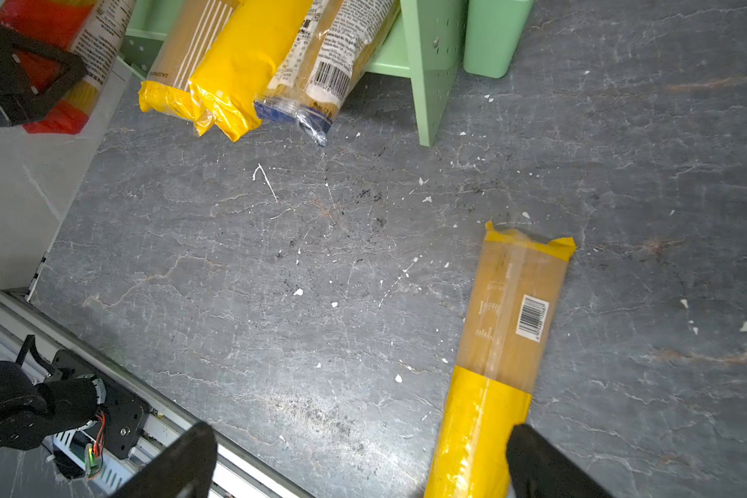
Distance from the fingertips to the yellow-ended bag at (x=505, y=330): 23.8 centimeters.
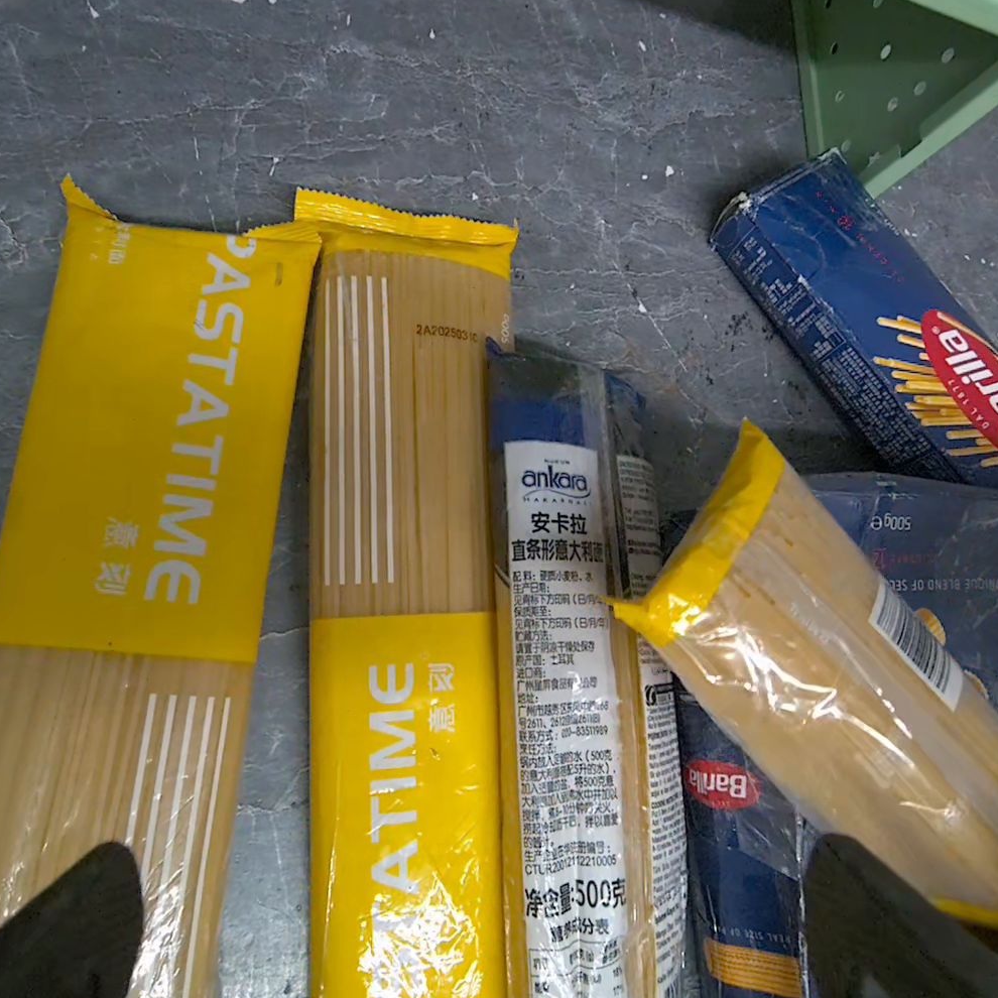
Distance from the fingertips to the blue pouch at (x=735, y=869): 19.1 centimeters.
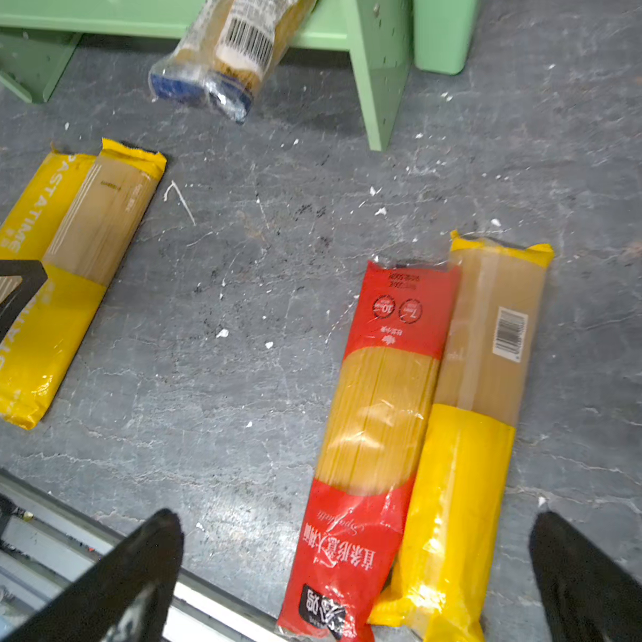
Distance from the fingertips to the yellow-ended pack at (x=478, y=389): 19.9 centimeters.
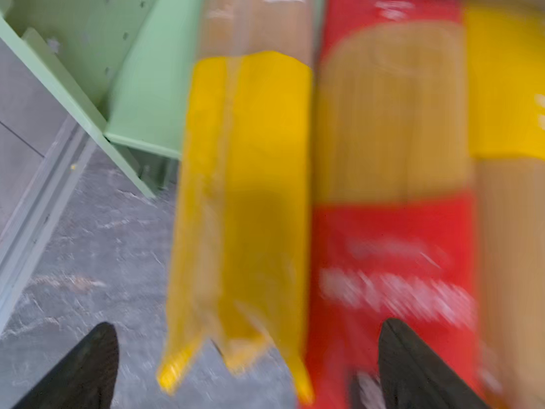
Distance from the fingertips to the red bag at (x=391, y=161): 10.8 centimeters.
